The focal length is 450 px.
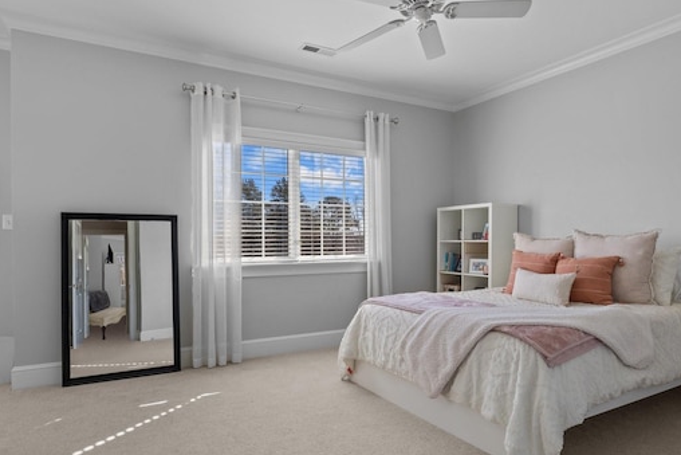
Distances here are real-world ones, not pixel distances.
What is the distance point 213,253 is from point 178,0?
190 centimetres

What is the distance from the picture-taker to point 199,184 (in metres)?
3.84

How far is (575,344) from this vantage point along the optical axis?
2165 millimetres

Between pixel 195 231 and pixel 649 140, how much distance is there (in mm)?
3708

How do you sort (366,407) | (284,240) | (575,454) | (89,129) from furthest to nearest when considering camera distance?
1. (284,240)
2. (89,129)
3. (366,407)
4. (575,454)

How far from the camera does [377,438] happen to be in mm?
2423

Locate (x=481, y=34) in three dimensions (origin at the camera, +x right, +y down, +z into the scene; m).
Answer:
(1.10, -1.50, 3.68)

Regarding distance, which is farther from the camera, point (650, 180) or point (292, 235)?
point (292, 235)

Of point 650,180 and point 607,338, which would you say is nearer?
point 607,338

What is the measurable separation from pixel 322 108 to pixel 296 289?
1.80 m

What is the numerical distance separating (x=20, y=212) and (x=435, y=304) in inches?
120

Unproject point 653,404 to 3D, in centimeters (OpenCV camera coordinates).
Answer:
(203, 116, 301)

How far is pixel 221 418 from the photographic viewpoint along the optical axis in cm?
267

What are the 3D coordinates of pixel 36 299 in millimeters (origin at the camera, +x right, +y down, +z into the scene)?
(-2279, 543, 3277)

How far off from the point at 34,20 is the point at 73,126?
769 mm

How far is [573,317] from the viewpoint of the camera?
7.91 ft

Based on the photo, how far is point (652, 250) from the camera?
3.27m

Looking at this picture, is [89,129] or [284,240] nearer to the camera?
[89,129]

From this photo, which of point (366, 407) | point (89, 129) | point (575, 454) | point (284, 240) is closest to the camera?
point (575, 454)

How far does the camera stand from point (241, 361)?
3.96 meters

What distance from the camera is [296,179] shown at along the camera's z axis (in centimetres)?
445

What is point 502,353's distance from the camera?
2187 millimetres

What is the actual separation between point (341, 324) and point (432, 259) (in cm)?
137
